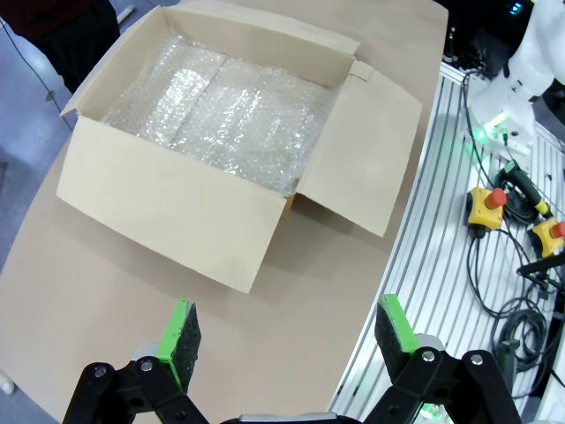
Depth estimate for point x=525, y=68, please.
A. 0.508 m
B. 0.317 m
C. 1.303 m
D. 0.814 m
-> A
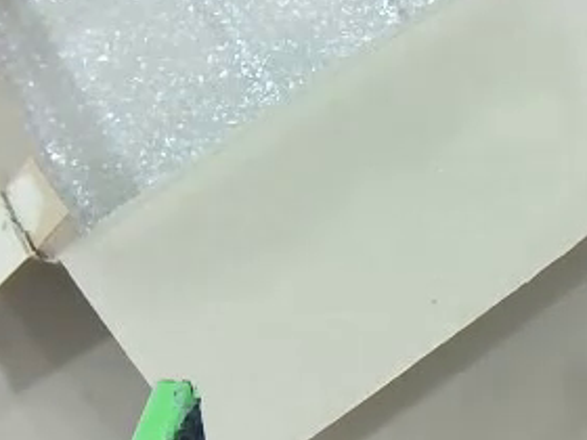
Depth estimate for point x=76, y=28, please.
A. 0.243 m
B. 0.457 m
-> B
